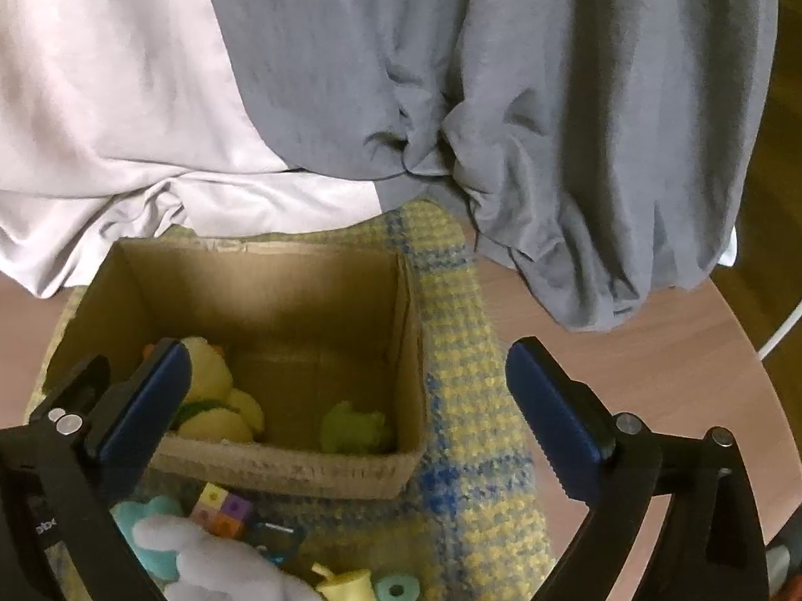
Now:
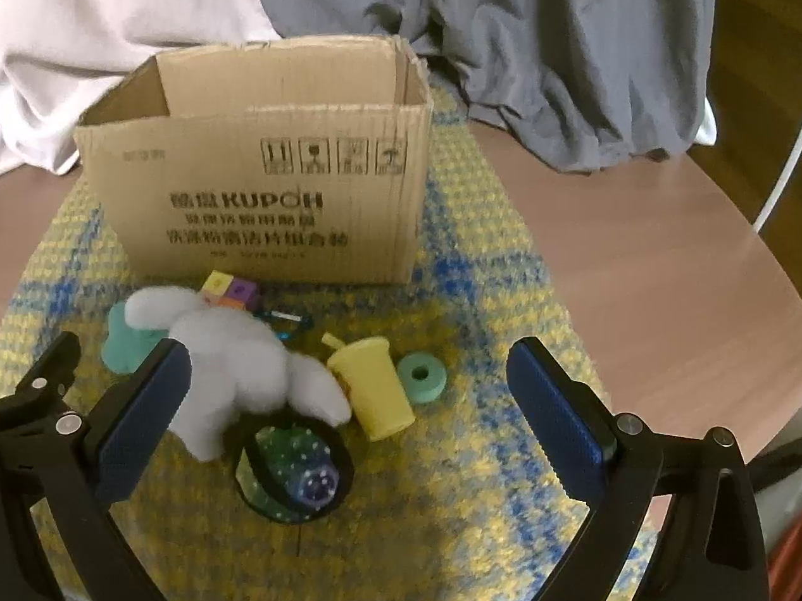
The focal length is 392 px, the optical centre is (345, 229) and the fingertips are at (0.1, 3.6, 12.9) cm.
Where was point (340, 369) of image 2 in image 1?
[327, 596]
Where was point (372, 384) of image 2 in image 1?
out of view
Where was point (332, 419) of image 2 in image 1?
out of view
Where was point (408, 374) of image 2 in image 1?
[385, 591]
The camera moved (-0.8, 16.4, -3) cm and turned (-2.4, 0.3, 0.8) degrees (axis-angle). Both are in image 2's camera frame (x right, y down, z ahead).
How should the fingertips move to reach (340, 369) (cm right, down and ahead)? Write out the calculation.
Same point in image 1: (327, 596)
Lens distortion: too large to triangulate
Depth ≈ 22.0 cm
Right of the camera ≈ -0.3 cm
Down from the camera ≈ 8.2 cm
From the fingertips = (right, down, depth) - fingertips = (-0.3, 8.2, 22.0) - (0.1, 3.6, 12.9) = (-0.4, 4.6, 9.1) cm
Between the fingers? no
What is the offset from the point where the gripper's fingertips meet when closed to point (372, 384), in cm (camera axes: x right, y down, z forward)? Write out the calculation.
Same point in image 1: out of view, so can't triangulate
Depth ≈ 21.3 cm
Right of the camera ≈ 1.6 cm
Down from the camera ≈ 8.9 cm
From the fingertips = (right, down, depth) - fingertips = (1.6, 8.9, 21.3) - (0.1, 3.6, 12.9) = (1.5, 5.3, 8.4) cm
Between the fingers? no
